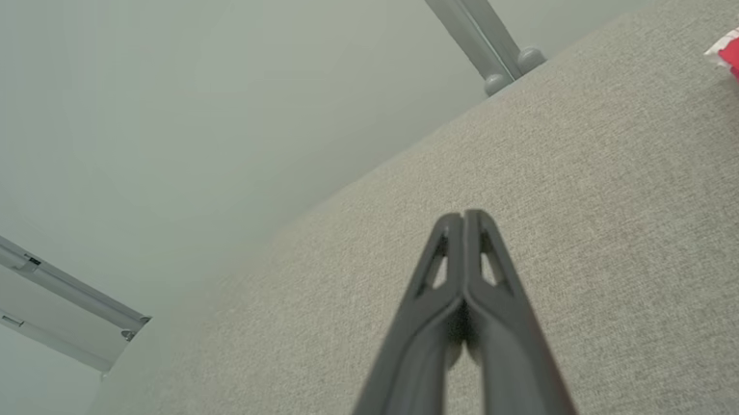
The photo places point (532, 126) at a depth of thirty-three centimetres.
The actual distance between point (646, 395) and point (666, 44) is close to twenty-three centimetres.
Comparing point (316, 343) with point (261, 207), the nearer to the camera is point (316, 343).
Of point (539, 82) and point (666, 44), the camera is closer to point (666, 44).
In camera coordinates, point (646, 395) has a depth of seventeen centimetres.
The z-distance from the camera to point (190, 309) is fifty-eight centimetres.
Measured point to point, point (532, 126) and point (316, 343) are twenty-two centimetres apart.
